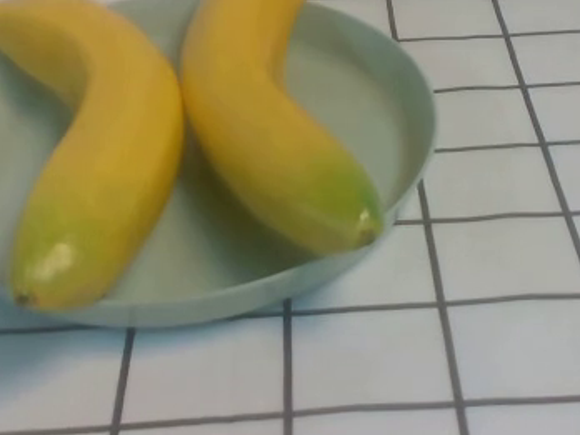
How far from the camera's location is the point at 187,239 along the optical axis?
0.339 metres

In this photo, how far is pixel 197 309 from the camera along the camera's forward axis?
0.998 ft

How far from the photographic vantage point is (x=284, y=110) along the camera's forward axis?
1.044 ft

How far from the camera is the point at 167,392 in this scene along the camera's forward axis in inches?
11.58

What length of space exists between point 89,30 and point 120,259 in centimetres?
11.1

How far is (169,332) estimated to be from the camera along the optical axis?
313mm

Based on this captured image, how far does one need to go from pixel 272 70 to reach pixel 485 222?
0.091 m

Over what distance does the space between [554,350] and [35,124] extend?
21.5 cm

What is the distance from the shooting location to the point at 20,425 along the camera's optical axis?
0.945 ft

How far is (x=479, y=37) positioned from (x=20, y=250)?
0.242 metres

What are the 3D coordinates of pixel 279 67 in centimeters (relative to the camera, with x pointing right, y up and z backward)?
(-0.4, 5.6, -37.0)

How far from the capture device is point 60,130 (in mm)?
390

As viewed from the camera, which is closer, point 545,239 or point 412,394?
point 412,394

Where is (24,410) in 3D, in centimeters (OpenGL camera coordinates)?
(-7.5, -5.5, -29.2)

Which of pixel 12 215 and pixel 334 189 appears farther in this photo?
pixel 12 215

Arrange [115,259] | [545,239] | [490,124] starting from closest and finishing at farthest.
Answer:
1. [115,259]
2. [545,239]
3. [490,124]

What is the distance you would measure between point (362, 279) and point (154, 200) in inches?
2.83

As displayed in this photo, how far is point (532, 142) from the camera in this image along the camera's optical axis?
0.376 metres

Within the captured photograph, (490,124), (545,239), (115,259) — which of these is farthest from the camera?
(490,124)

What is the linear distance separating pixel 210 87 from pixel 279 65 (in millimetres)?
43

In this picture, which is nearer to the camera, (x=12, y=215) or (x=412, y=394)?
(x=412, y=394)

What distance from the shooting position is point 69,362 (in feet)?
1.001

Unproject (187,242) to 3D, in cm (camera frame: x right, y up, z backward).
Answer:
(-3.4, -0.8, -33.8)
